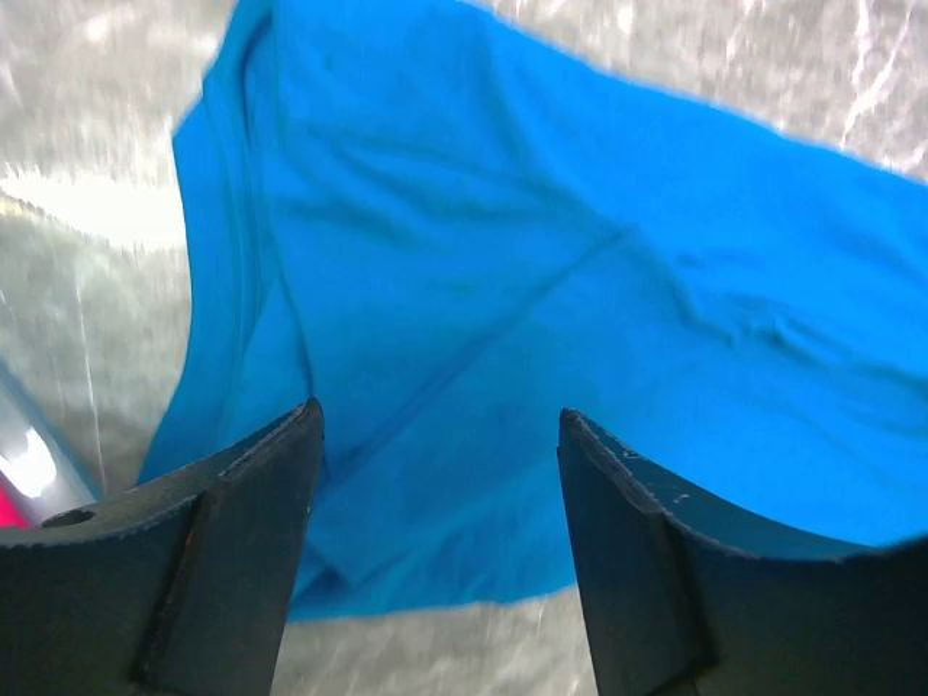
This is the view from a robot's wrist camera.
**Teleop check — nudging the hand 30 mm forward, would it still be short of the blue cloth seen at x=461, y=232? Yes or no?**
yes

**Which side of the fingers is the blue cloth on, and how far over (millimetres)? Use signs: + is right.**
+5

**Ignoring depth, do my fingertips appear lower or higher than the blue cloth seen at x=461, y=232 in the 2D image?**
lower

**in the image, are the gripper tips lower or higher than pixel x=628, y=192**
lower

